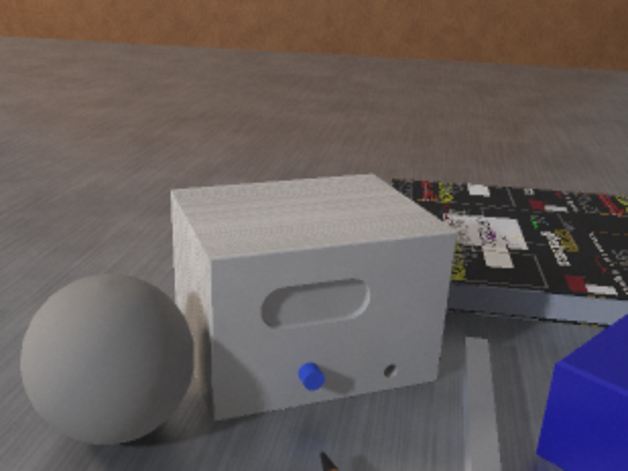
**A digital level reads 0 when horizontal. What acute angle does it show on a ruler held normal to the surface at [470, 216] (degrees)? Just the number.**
90

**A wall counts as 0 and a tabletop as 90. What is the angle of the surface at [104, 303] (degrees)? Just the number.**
69

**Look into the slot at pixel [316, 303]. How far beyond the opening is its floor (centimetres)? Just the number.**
0.3

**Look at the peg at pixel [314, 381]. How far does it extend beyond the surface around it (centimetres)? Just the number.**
0.6

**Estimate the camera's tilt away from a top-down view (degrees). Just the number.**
68

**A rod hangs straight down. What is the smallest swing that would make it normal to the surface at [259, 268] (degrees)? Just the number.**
90

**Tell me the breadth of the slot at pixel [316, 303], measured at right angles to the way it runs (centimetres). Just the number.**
1.7

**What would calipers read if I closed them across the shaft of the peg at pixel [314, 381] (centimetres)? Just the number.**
0.8

